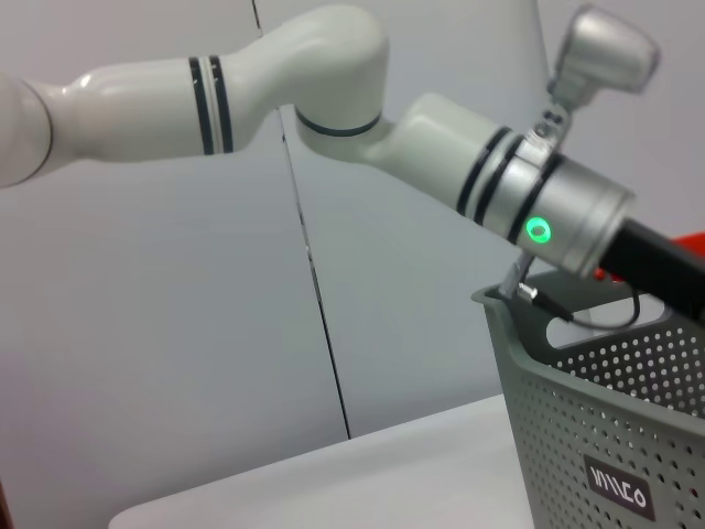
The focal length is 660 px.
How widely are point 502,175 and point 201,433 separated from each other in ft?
1.917

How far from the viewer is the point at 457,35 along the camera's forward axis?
863 millimetres

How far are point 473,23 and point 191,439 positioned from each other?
64.1cm

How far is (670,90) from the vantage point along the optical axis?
2.405 feet

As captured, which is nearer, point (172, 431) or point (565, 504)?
point (565, 504)

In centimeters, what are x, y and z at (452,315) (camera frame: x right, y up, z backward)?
(12.6, -6.8, -90.6)

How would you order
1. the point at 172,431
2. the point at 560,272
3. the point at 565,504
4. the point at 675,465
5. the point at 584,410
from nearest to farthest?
the point at 675,465, the point at 584,410, the point at 565,504, the point at 560,272, the point at 172,431

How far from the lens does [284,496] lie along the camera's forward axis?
0.691 m

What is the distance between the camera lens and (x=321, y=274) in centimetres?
86.7

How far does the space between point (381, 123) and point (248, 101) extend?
9.1 centimetres

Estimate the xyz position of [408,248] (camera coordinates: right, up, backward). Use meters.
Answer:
(0.065, 0.023, -0.886)

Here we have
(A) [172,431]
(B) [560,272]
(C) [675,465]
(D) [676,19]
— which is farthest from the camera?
(A) [172,431]

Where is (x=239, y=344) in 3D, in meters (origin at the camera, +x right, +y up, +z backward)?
(-0.153, -0.100, -0.853)

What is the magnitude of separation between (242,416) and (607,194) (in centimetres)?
59.1

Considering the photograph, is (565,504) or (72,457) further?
(72,457)

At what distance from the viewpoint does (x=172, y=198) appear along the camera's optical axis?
821mm

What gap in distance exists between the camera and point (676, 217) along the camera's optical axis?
752 millimetres

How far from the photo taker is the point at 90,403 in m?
0.815

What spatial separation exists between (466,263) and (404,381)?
0.591ft

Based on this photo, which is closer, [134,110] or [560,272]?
[134,110]

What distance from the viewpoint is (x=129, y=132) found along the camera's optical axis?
43.2cm

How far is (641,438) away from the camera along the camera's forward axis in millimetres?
335

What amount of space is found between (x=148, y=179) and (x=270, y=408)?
0.327 metres
